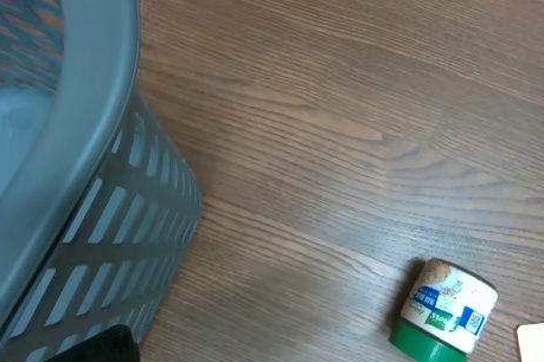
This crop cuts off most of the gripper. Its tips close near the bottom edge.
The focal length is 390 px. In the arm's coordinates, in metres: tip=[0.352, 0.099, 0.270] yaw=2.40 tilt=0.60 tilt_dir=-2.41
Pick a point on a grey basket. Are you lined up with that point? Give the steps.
Grey basket: at (32, 178)
Going straight down, the gripper lands at: (311, 288)
Error right in the picture: about -0.077 m
Error up in the picture: about 0.043 m
Picture right, in the arm's axes = (cos(yaw), sin(yaw)) = (cos(2.40), sin(2.40)) = (-0.737, 0.675)
Picture up, in the arm's axes = (-sin(yaw), cos(yaw)) = (-0.675, -0.737)
Move = error right * picture right + error up * picture up = -0.077 * (-0.737, 0.675) + 0.043 * (-0.675, -0.737) = (0.028, -0.084) m
New position = tip + move = (0.352, 0.099) + (0.028, -0.084) = (0.380, 0.015) m
Distance to move = sqrt(0.028^2 + (-0.084)^2) = 0.089 m
Lined up (within 0.02 m)? 0.089 >= 0.02, so no
